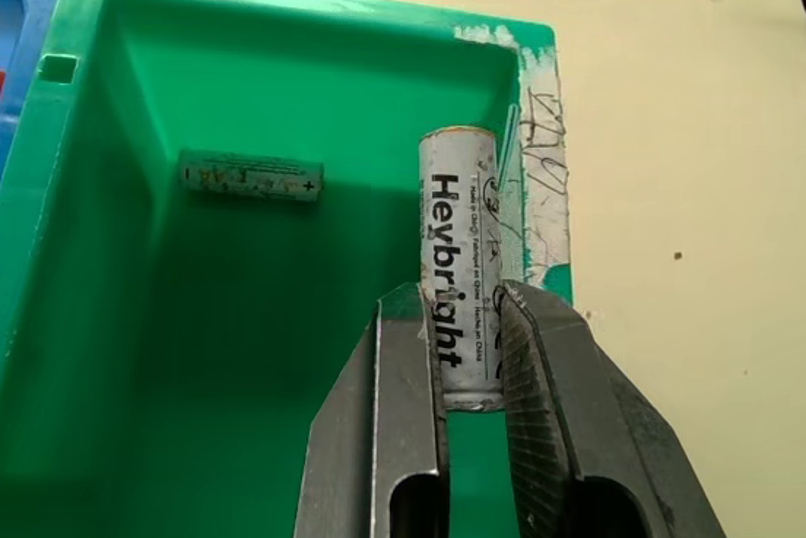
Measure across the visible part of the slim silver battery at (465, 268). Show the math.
Physical size ≈ 1.4 cm
Edges: (421, 268), (499, 268)
Size in pixels = 499 - 421 = 78 px
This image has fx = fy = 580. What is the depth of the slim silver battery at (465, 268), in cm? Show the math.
Distance = focal length × physical size / size in pixels = 580 × 1.4 / 78 = 10.4 cm
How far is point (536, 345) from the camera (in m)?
0.07
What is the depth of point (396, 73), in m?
0.15
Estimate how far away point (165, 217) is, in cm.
19.4
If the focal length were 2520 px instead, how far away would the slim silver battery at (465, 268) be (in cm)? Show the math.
Distance = focal length × physical size / size in pixels = 2520 × 1.4 / 78 = 45.2 cm
